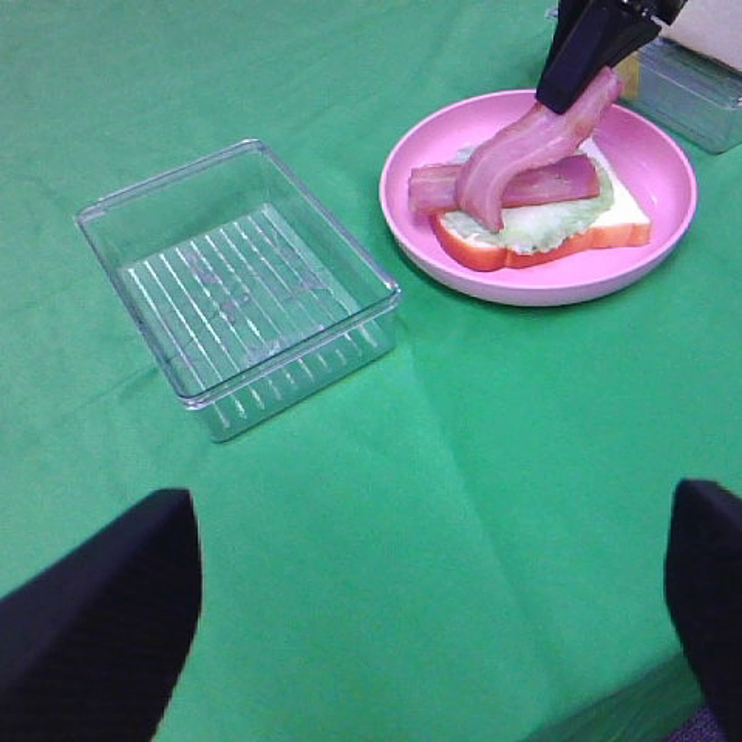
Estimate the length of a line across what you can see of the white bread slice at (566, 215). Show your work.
True size ≈ 12.4 cm
Edge pixels: (465, 265), (626, 187)
Size in the image = √((626 - 465)² + (265 - 187)²) = 179 px
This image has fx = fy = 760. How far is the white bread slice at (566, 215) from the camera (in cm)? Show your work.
Depth = focal length × true size / size in the image = 760 × 12.4 / 179 = 52.6 cm
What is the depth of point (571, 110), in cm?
45.5
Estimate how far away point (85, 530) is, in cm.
39.7
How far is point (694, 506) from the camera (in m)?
0.109
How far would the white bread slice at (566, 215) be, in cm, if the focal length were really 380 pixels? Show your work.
Depth = focal length × true size / size in the image = 380 × 12.4 / 179 = 26.3 cm
